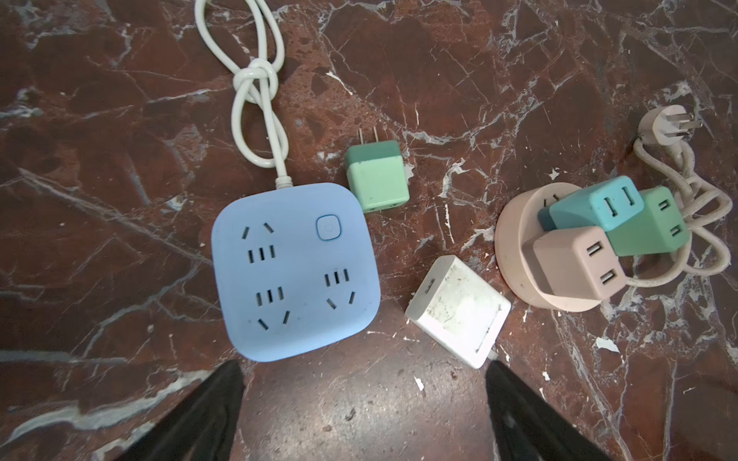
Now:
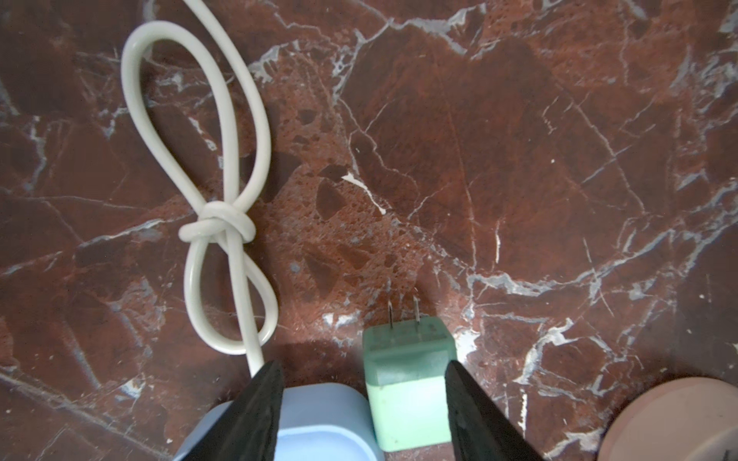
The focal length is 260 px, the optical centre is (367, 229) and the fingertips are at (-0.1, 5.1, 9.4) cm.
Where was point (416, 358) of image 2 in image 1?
[379, 148]
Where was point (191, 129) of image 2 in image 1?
[233, 40]
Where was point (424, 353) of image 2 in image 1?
[383, 145]
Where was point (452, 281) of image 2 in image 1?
[394, 134]
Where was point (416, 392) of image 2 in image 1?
[383, 166]
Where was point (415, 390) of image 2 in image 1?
[382, 164]
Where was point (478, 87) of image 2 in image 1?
[396, 36]
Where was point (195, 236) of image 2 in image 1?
[246, 76]
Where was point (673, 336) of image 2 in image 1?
[518, 169]
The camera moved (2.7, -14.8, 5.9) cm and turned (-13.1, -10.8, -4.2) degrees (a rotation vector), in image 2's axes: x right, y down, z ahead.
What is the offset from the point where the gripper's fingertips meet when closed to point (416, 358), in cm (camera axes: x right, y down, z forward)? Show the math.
In image 1: (379, 148)
Lens distortion: small
With the camera's turn undone = (379, 148) rotated by (13.1, 10.8, 4.2) degrees = (443, 76)
Disparity in y = 76 - 358 = -282 px
Pixels from centre = 76 - 229 = -153 px
Depth = (focal length * move down - pixels from centre * move ahead) / disparity = (260 * (-14.8) - (-153) * 5.9) / (-282) = (-3848 - (-902.7)) / (-282) = -2945.3 / (-282) = 10.4 cm
Right of the camera ~ 2.0 cm
Down from the camera ~ 4.9 cm
Offset = (right, down, depth) - fingertips = (2.0, 4.9, 10.4) - (-0.1, 5.1, 9.4) = (2.1, -0.2, 1.0) cm
Is that point where the fingertips would close? maybe
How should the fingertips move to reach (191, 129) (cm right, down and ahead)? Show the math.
In image 1: (233, 40)
Lens distortion: small, but non-square pixels can throw off triangulation
Estimated depth ~ 12.4 cm
Right of the camera ~ -8.4 cm
Down from the camera ~ -4.5 cm
Offset = (right, down, depth) - fingertips = (-8.4, -4.5, 12.4) - (-0.1, 5.1, 9.4) = (-8.3, -9.6, 3.0) cm
Is that point where the fingertips would close? no
